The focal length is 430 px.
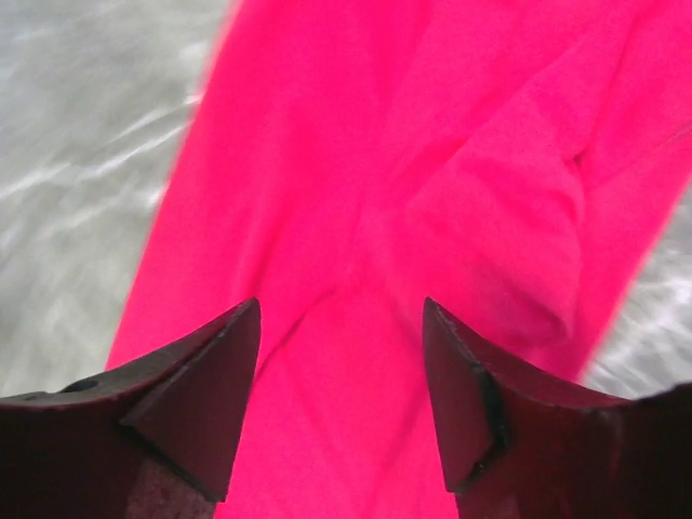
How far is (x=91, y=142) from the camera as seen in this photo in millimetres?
232

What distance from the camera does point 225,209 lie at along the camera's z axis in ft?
0.676

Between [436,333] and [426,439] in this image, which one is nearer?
[436,333]

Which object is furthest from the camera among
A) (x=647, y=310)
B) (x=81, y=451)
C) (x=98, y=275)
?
(x=98, y=275)

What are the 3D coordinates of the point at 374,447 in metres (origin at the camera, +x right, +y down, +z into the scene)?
(0.011, 0.102, 0.228)

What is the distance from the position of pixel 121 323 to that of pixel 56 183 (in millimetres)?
89

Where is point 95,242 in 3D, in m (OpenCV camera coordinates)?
(-0.150, -0.008, 0.244)

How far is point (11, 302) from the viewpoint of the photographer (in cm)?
26.3

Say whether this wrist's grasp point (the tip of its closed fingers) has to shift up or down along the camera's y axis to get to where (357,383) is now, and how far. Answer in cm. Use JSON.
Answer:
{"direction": "down", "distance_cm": 4.8}

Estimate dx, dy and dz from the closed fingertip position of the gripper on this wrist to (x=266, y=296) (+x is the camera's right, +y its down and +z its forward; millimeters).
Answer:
(-39, 1, 63)

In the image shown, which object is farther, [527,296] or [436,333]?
[527,296]

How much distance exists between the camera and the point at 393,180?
189mm

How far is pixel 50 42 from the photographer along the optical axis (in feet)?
0.739

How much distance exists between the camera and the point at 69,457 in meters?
0.055

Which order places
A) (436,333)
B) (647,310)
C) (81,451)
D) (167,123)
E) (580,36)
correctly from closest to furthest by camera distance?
1. (81,451)
2. (436,333)
3. (580,36)
4. (647,310)
5. (167,123)

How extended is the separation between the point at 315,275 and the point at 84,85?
16.3cm

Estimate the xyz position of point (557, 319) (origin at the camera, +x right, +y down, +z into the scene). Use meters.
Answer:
(0.087, 0.027, 0.181)

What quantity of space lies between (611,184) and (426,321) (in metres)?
0.107

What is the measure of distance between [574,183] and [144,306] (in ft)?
0.740

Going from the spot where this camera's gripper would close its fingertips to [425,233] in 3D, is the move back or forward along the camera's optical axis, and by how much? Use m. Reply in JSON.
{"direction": "forward", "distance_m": 0.041}

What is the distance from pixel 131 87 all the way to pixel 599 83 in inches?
8.80

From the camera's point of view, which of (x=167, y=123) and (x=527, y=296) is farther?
(x=167, y=123)

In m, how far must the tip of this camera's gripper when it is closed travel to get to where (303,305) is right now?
0.068

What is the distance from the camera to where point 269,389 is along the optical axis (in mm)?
232

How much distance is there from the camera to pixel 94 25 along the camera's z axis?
0.219 metres

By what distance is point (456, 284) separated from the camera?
193 mm

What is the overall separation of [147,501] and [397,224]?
0.143 m
